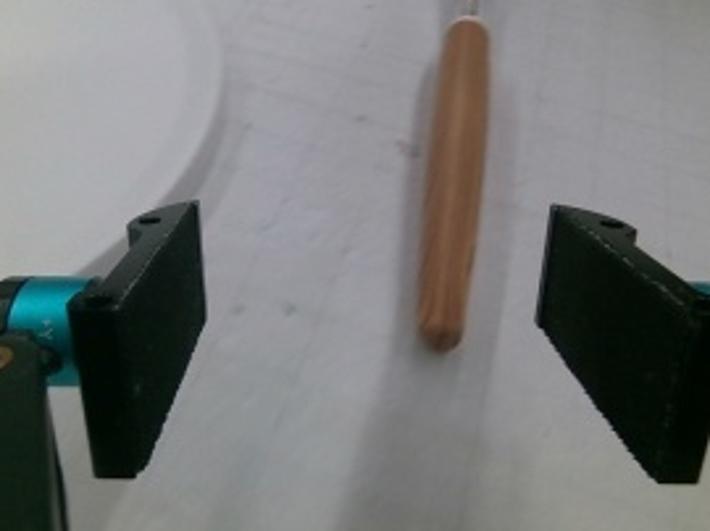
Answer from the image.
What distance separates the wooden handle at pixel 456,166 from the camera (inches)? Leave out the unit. 6.8
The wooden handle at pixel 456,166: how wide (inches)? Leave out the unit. 0.6
